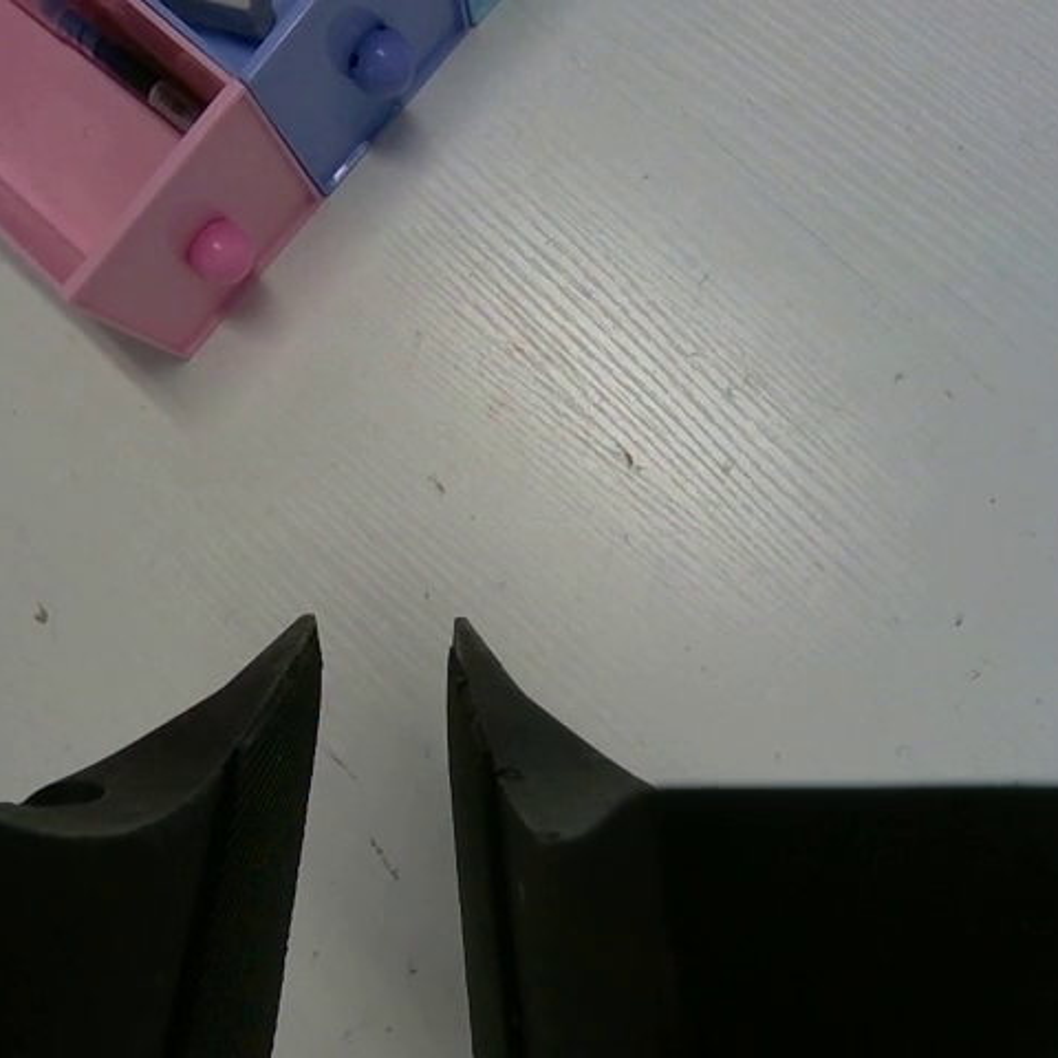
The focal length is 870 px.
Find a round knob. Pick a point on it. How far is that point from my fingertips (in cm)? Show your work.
Where the fingertips would meet: pixel (382, 638), depth ≈ 14.9 cm
Round knob: pixel (221, 252), depth ≈ 25.7 cm
Forward = object depth - fingertip depth = 25.7 - 14.9 = 10.8 cm
Right of the fingertips ≈ -5.3 cm
Down from the fingertips ≈ -10.3 cm
Total distance = √(forward² + right² + down²) = √(10.8² + (-5.3)² + (-10.3)²) = 15.8 cm
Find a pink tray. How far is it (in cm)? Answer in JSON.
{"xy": [89, 181], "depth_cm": 30.7}
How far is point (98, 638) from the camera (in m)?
0.307
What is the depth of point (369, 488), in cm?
29.1
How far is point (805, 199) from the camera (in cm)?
26.8
